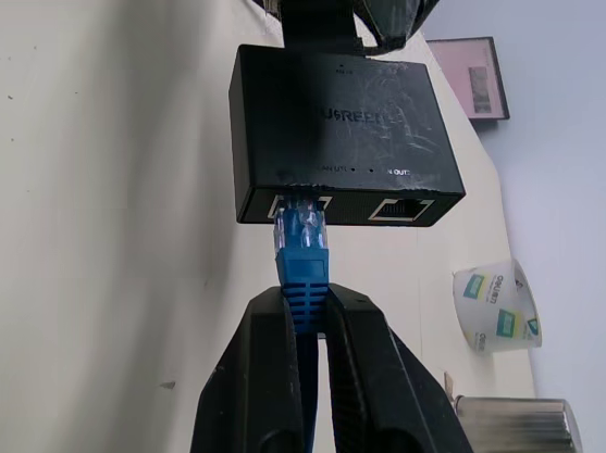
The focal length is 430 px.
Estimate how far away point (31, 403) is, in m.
0.12
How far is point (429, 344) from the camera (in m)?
0.37
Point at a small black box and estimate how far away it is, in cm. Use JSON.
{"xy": [345, 130], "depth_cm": 11.0}
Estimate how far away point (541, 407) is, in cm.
35.3
